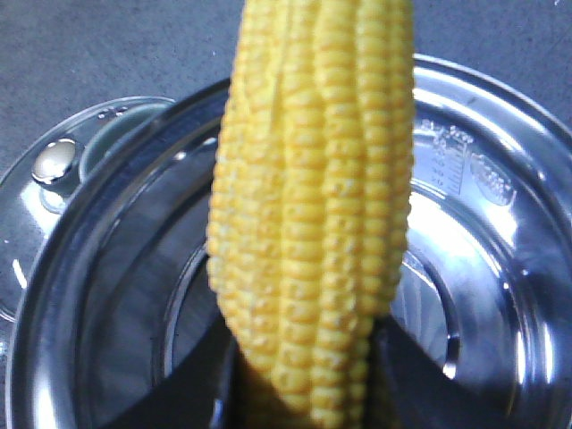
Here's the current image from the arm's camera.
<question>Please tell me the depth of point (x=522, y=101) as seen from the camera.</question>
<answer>19.0 cm</answer>
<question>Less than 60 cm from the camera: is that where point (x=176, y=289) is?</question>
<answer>yes</answer>
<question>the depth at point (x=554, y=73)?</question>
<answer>36.1 cm</answer>
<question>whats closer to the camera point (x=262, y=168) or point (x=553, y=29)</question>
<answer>point (x=262, y=168)</answer>
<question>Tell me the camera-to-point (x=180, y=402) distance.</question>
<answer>6.7 cm</answer>
